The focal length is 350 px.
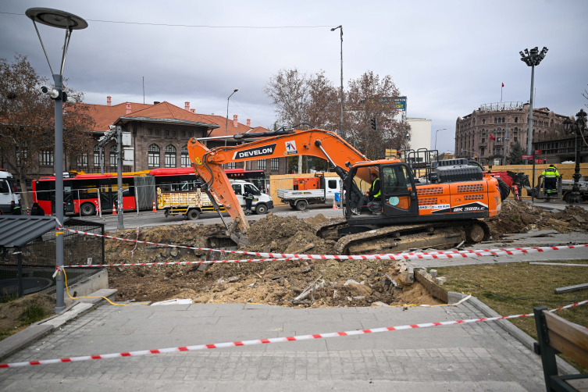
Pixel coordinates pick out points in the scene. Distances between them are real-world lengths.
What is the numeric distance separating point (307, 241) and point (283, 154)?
2813 mm

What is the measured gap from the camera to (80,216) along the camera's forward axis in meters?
25.1

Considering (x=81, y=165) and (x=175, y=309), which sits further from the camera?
(x=81, y=165)

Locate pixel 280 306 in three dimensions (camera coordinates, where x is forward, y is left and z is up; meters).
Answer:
(5.89, 0.23, -1.89)

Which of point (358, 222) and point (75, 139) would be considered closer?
point (358, 222)

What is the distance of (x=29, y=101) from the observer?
913 inches

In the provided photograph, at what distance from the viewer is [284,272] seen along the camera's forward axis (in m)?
8.56

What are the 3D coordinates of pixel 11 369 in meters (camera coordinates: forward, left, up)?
(3.96, 3.24, -1.99)

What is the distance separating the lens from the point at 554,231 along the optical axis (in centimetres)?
1199

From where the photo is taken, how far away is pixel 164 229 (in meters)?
14.6

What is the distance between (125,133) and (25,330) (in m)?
10.8

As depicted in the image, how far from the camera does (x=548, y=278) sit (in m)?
6.56

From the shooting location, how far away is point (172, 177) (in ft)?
92.5

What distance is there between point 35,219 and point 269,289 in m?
4.56

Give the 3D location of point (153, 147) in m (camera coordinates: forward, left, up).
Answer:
(45.31, 18.46, 6.41)

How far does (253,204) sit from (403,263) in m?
16.1

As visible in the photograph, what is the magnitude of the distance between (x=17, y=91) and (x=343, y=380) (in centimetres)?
2834

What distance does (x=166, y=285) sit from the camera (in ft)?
28.5

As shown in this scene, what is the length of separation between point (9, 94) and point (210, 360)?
26842mm

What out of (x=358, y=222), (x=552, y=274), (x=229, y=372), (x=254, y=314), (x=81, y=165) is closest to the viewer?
(x=229, y=372)

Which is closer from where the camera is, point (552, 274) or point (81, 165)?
point (552, 274)

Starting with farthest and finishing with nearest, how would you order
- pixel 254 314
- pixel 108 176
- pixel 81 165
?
1. pixel 81 165
2. pixel 108 176
3. pixel 254 314

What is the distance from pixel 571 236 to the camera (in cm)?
1122
